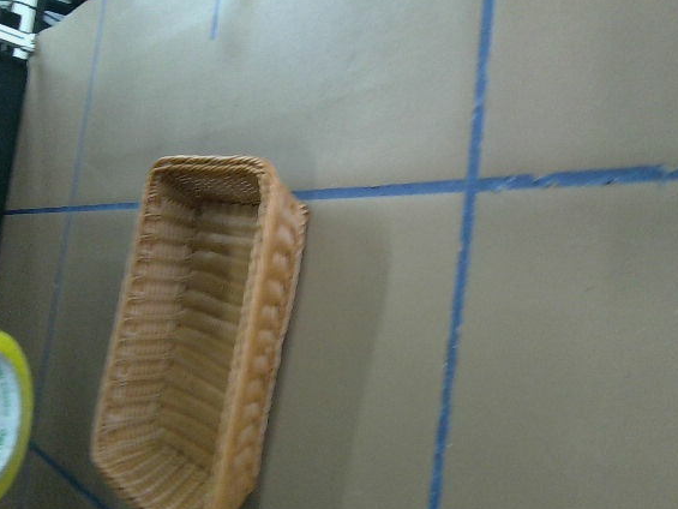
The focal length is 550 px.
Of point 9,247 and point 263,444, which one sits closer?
point 263,444

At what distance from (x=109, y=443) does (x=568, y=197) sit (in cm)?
54.2

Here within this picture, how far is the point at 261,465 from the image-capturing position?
0.523 m

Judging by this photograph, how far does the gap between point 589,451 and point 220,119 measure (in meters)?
0.525

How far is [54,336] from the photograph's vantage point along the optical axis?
3.104 feet

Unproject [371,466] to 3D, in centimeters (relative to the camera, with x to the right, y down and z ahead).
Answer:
(2.5, 16.4, 43.0)

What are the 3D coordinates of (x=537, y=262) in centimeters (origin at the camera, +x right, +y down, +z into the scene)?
(12.9, 0.5, 35.7)

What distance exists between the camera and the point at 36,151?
1.165 meters

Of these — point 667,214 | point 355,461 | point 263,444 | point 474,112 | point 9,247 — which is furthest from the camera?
point 9,247

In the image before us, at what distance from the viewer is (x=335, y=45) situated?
530 millimetres

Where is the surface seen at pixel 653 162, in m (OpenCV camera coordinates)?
(0.182, -0.053, 0.314)

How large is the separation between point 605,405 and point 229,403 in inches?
11.28

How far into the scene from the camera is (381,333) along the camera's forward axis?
442 mm

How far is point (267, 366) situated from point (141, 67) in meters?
0.568

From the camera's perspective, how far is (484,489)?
0.361 metres

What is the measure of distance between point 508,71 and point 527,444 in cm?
25.4

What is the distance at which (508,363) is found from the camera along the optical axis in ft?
1.186

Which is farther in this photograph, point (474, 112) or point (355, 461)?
point (355, 461)

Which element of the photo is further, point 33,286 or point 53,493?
point 33,286

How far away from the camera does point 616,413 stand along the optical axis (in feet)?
1.019

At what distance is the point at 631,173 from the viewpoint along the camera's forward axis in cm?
32.2

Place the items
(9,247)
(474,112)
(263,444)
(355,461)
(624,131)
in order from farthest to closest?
(9,247)
(263,444)
(355,461)
(474,112)
(624,131)

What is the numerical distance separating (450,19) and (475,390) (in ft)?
0.931
